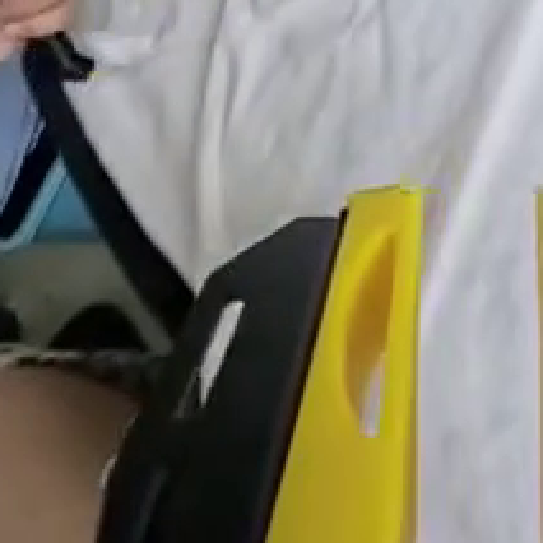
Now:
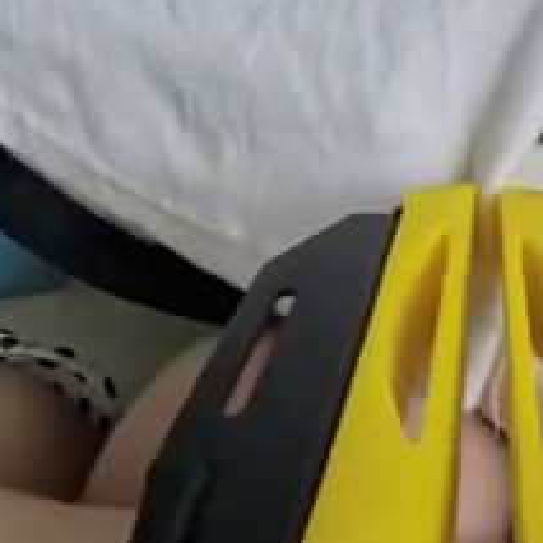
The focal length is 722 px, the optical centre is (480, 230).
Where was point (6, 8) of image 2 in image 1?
[244, 194]
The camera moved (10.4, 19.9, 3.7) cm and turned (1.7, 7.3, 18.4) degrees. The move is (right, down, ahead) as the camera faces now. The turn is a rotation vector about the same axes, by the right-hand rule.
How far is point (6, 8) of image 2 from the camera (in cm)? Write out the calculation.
Match in image 1: (244, 194)
Lens distortion: too large to triangulate
Depth ≈ 41.5 cm
